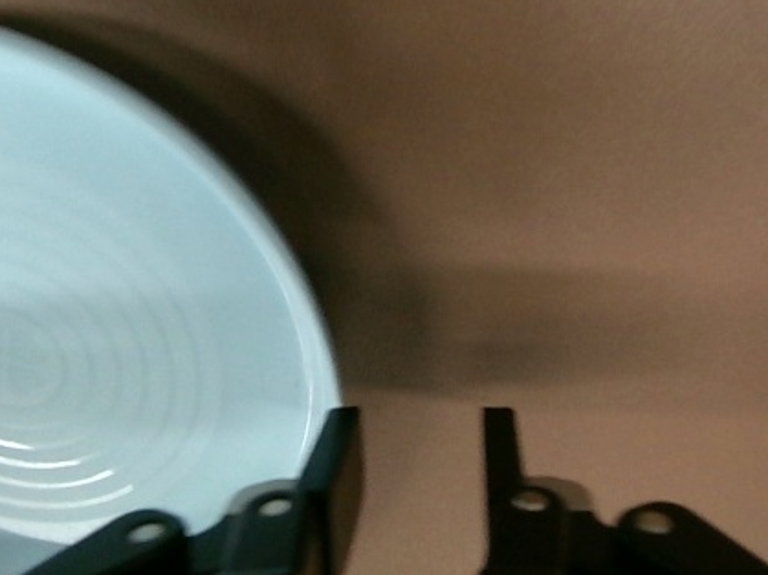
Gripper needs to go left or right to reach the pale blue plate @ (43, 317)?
The pale blue plate @ (43, 317)? left.
